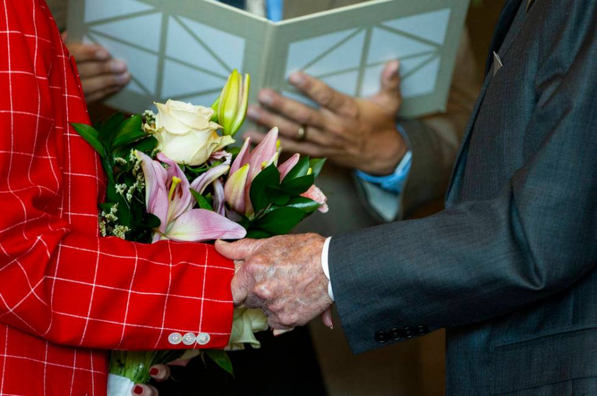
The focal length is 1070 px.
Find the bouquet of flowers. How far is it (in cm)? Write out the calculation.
Pixel: (197, 194)
Endpoints: (144, 382), (234, 72)
Size in the image = √((234 - 144)² + (382 - 72)²) = 323 px
Physical size ≈ 36.1 cm
Depth = focal length × physical size / size in the image = 1070 × 36.1 / 323 = 119.6 cm
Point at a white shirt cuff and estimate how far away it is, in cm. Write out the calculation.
Pixel: (327, 266)
Endpoints: (325, 240), (332, 301)
Size in the image = √((332 - 325)² + (301 - 240)²) = 61 px
Physical size ≈ 7.0 cm
Depth = focal length × physical size / size in the image = 1070 × 7.0 / 61 = 122.8 cm
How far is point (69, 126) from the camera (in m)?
1.182
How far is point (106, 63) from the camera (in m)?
1.628
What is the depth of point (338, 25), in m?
1.577
